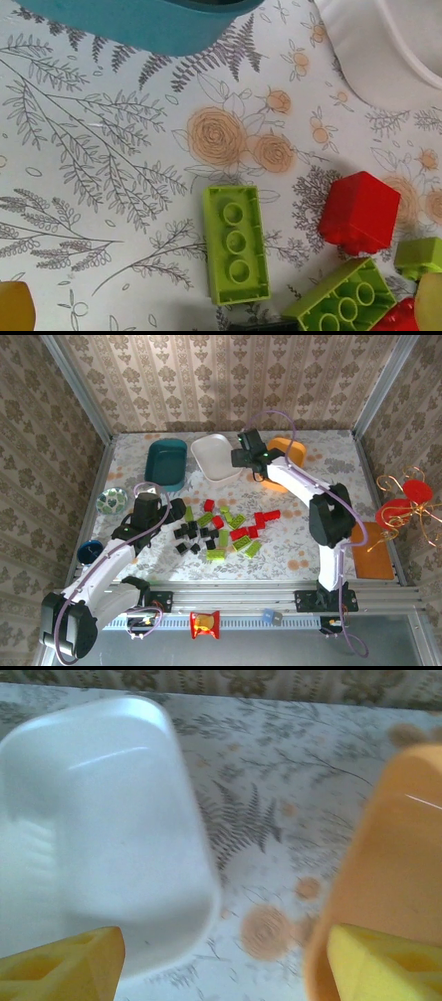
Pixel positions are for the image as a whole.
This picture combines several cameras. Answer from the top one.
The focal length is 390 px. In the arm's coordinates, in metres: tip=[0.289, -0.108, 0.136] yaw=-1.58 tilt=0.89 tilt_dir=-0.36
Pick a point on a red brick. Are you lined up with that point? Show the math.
Red brick: pixel (359, 210)
Where the gripper would land if it went straight down: (130, 301)
Gap right in the picture ≈ 0.126 m
Gap up in the picture ≈ 0.049 m
Picture right, in the arm's axes = (cos(yaw), sin(yaw)) = (cos(-1.58), sin(-1.58)) = (-0.009, -1.000)
Picture up, in the arm's axes = (-sin(yaw), cos(yaw)) = (1.000, -0.009)
Move = gap right · picture right + gap up · picture up = 0.126 · (-0.009, -1.000) + 0.049 · (1.000, -0.009) = (0.048, -0.126) m
Goal = tip + move = (0.289, -0.108) + (0.048, -0.126) = (0.337, -0.234) m
Distance to move = √(0.048² + (-0.126)²) = 0.135 m
Lined up (within 0.02 m)? 0.135 ≥ 0.02, so no
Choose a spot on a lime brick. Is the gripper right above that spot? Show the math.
Lime brick: pixel (236, 242)
Where the gripper would land if it went straight down: (130, 301)
Gap right in the picture ≈ 0.056 m
Gap up in the picture ≈ 0.031 m
Picture right, in the arm's axes = (cos(yaw), sin(yaw)) = (cos(-1.58), sin(-1.58)) = (-0.009, -1.000)
Picture up, in the arm's axes = (-sin(yaw), cos(yaw)) = (1.000, -0.009)
Move = gap right · picture right + gap up · picture up = 0.056 · (-0.009, -1.000) + 0.031 · (1.000, -0.009) = (0.030, -0.056) m
Goal = tip + move = (0.289, -0.108) + (0.030, -0.056) = (0.319, -0.164) m
Distance to move = √(0.030² + (-0.056)²) = 0.064 m
Lined up (within 0.02 m)? 0.064 ≥ 0.02, so no
